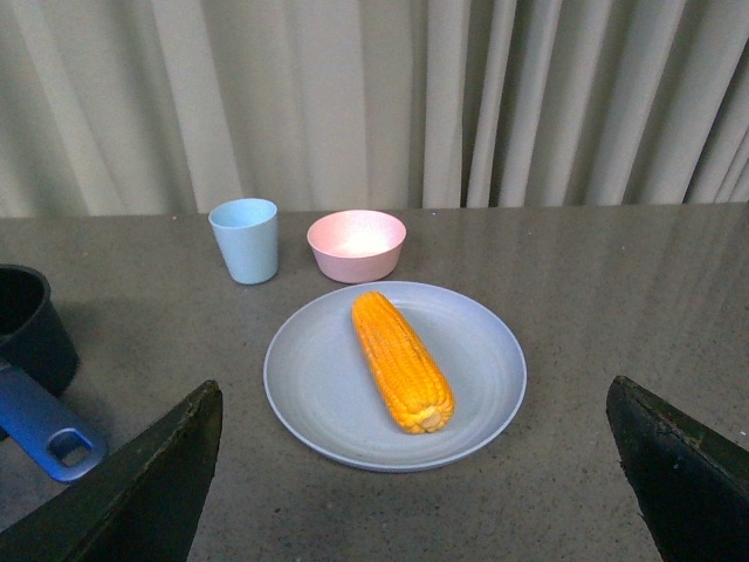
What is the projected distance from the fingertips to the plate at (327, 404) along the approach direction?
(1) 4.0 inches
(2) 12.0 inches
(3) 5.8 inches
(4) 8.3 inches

(4)

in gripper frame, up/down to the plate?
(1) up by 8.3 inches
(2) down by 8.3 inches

(2)

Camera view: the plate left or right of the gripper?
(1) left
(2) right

(1)

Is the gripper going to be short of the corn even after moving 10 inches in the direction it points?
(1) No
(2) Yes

(1)

